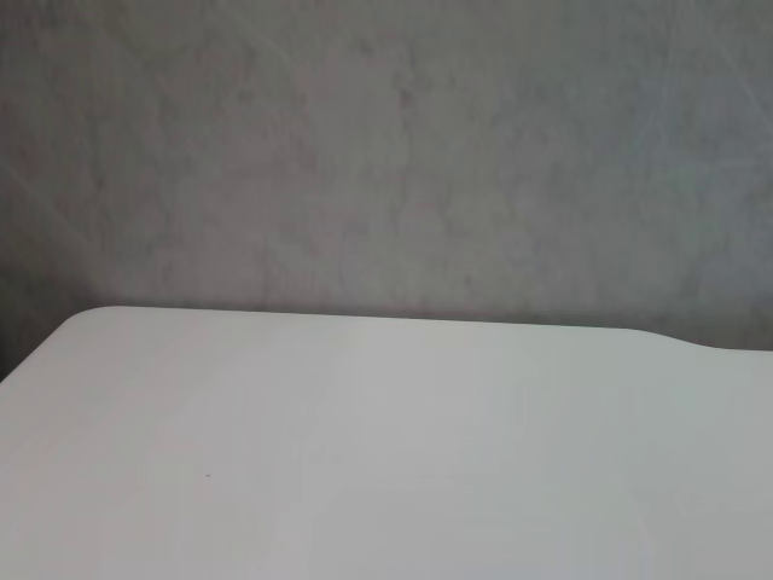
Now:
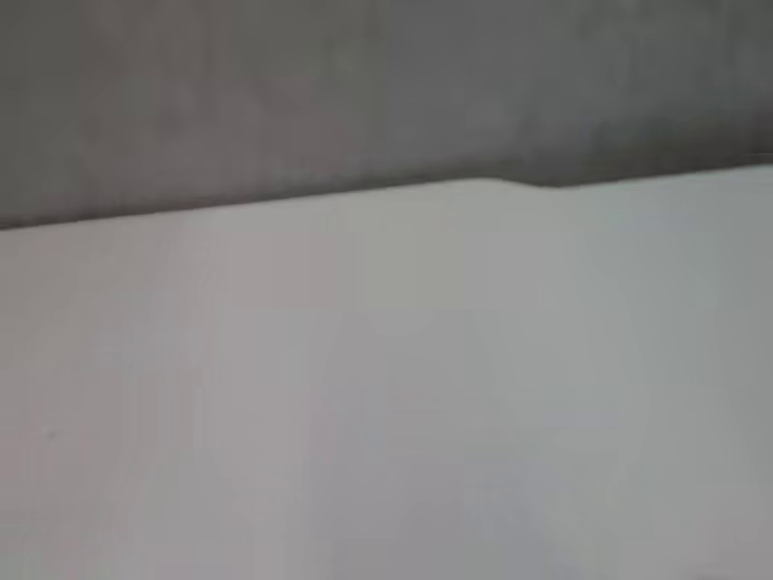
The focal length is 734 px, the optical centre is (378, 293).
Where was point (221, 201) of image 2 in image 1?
[374, 310]
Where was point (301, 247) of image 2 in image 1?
[452, 356]
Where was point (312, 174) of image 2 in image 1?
[465, 297]
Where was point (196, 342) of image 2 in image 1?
[352, 418]
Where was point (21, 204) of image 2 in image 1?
[193, 284]
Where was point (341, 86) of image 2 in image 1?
[512, 217]
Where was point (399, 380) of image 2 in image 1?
[564, 480]
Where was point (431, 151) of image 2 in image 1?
[584, 292]
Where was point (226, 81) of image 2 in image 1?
[409, 197]
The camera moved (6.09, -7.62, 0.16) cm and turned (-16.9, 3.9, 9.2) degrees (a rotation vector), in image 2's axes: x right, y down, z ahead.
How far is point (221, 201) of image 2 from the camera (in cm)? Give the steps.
In image 1: (374, 310)
Lens distortion: small
Without the rotation = (374, 310) rotated by (16.9, -3.9, -9.2) degrees = (308, 94)
Shift in y = 94 - 201 = -107 px
Pixels from centre = 94 - 293 = -199 px
Depth = (focal length * move down - pixels from centre * move ahead) / shift = (734 * (-7.62) - (-199) * 0.16) / (-107) = (-5593.08 - (-31.84)) / (-107) = -5561.24 / (-107) = 52.0 cm
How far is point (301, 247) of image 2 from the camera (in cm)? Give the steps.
In image 1: (452, 356)
Lens distortion: small
Without the rotation = (452, 356) rotated by (16.9, -3.9, -9.2) degrees = (394, 129)
Shift in y = 129 - 247 = -118 px
Pixels from centre = 129 - 293 = -164 px
Depth = (focal length * move down - pixels from centre * move ahead) / shift = (734 * (-7.62) - (-164) * 0.16) / (-118) = (-5593.08 - (-26.24)) / (-118) = -5566.84 / (-118) = 47.2 cm
